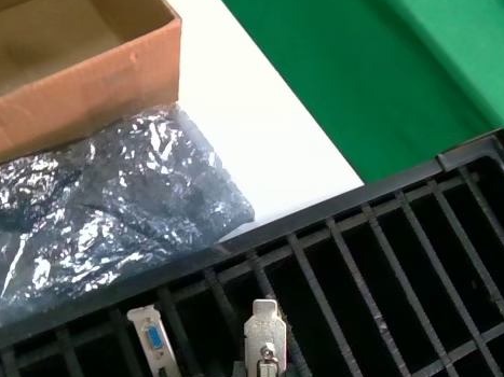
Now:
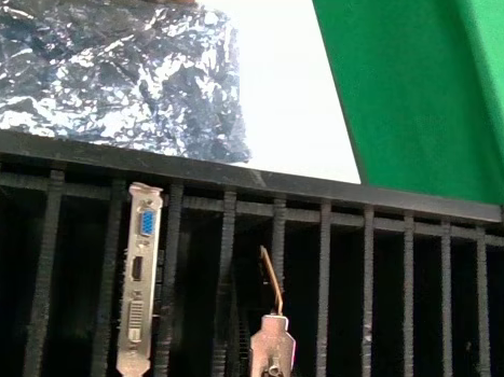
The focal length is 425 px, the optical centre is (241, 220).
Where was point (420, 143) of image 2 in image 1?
[407, 129]
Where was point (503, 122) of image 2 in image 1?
[473, 86]
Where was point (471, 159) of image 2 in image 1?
[459, 128]
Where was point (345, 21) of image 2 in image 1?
[296, 49]
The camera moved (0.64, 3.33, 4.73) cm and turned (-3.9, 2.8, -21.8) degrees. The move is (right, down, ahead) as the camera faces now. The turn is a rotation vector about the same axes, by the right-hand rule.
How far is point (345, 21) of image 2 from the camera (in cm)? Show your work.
Same point in image 1: (296, 49)
Lens distortion: small
Without the rotation = (296, 49) rotated by (3.9, -2.8, 21.8) degrees = (343, 47)
Shift in y = 47 - 21 = 26 px
Pixels from centre = 47 - 220 = -173 px
Depth = (focal length · move down - pixels from centre · move ahead) / shift = (425 · 3.33 - (-173) · 4.73) / 26 = (1415.25 - (-818.29)) / 26 = 2233.54 / 26 = 85.9 cm
